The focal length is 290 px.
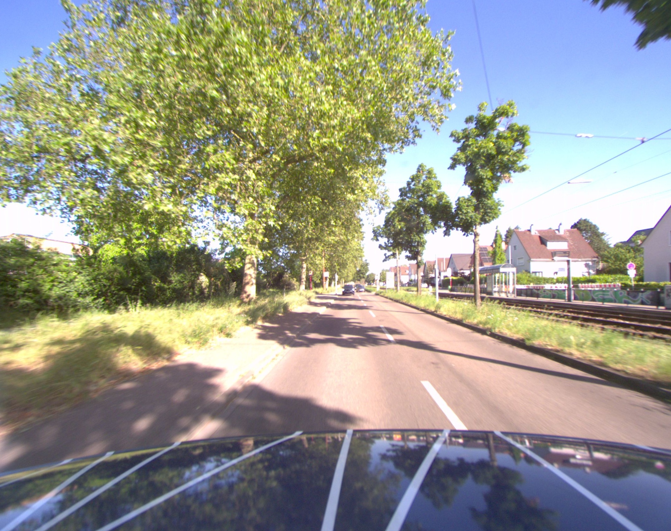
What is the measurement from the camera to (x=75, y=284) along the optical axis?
458 inches

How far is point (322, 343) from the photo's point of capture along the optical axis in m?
8.13

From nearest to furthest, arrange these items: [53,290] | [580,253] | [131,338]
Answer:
[131,338]
[53,290]
[580,253]

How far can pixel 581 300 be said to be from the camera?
1703 cm

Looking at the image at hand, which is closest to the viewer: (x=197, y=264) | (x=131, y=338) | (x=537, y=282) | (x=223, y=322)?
(x=131, y=338)

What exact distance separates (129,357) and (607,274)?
6406cm

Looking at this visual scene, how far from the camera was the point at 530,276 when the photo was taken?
45514 mm

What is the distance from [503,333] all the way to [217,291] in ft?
67.7

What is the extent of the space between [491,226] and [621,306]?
9.44 meters

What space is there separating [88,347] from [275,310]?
8.34 metres

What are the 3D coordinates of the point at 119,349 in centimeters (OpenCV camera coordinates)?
(-391, 153, 536)

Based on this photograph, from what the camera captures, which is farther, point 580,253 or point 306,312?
point 580,253

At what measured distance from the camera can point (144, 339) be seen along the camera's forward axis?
6056 mm

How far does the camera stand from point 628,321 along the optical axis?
1127 cm

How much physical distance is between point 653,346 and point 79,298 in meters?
18.6

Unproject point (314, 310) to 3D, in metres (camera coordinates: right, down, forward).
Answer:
(-1.26, 2.82, 17.98)

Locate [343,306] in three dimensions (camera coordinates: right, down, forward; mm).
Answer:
(690, 3165, 22002)

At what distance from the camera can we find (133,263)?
1500cm

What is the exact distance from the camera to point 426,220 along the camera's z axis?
20518mm

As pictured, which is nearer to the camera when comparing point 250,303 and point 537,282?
point 250,303

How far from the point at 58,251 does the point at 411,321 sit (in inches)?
573

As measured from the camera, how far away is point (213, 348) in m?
7.35

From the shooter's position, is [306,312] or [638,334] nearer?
[638,334]
